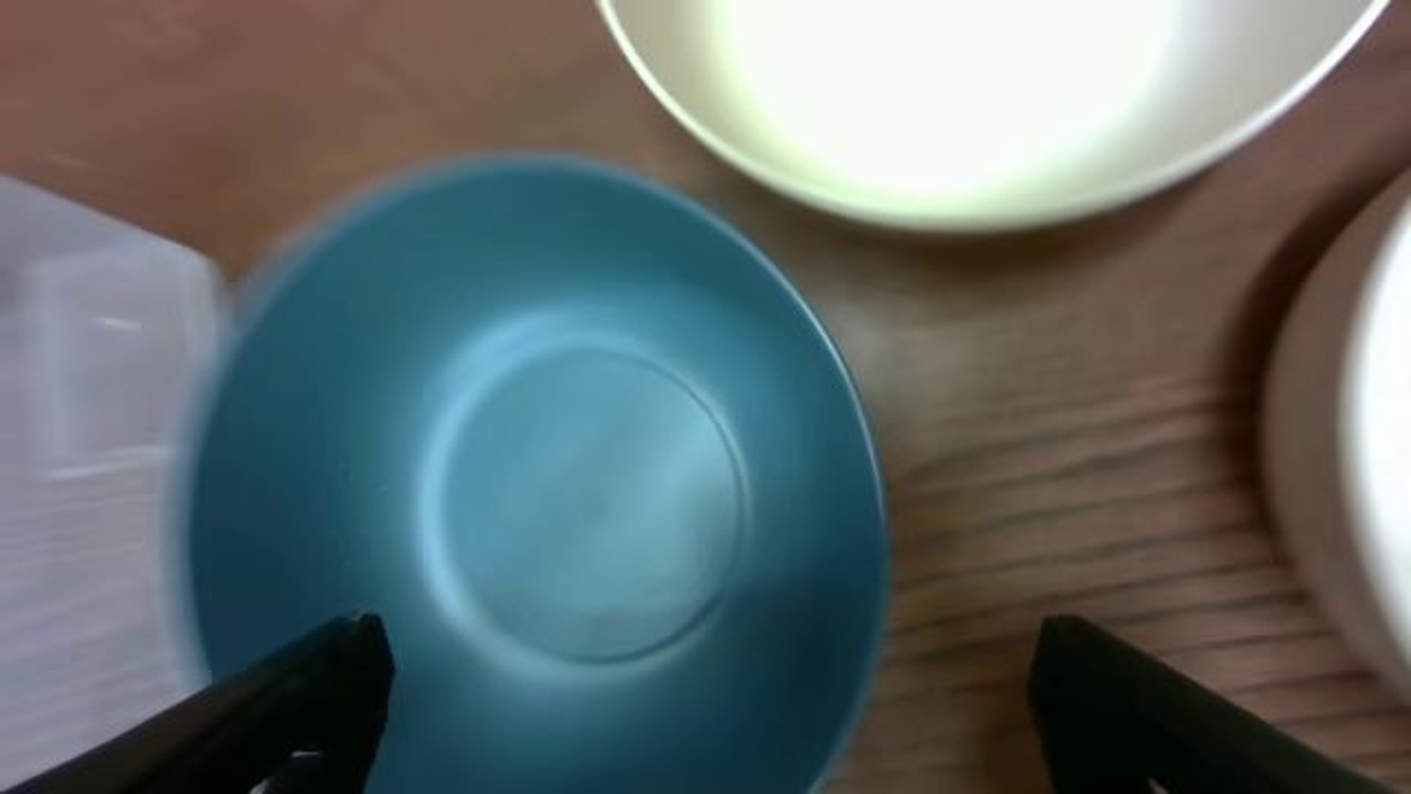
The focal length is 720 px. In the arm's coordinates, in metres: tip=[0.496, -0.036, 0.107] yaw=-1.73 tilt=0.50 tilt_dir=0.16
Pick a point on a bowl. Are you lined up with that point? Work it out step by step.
Bowl: pixel (536, 459)
Spot straight below the gripper: (765, 538)
Error right in the image ≈ -0.072 m
Error up in the image ≈ 0.020 m
Image right, in the arm's axes = (cos(yaw), sin(yaw)) = (cos(-1.73), sin(-1.73)) = (-0.159, -0.987)
Image up, in the arm's axes = (-sin(yaw), cos(yaw)) = (0.987, -0.159)
Move = error right × image right + error up × image up = -0.072 × (-0.159, -0.987) + 0.020 × (0.987, -0.159) = (0.031, 0.068) m
New position = tip + move = (0.496, -0.036) + (0.031, 0.068) = (0.527, 0.032) m
Length of the move = √(0.031² + 0.068²) = 0.075 m
Lined up (within 0.02 m)? 0.075 ≥ 0.02, so no
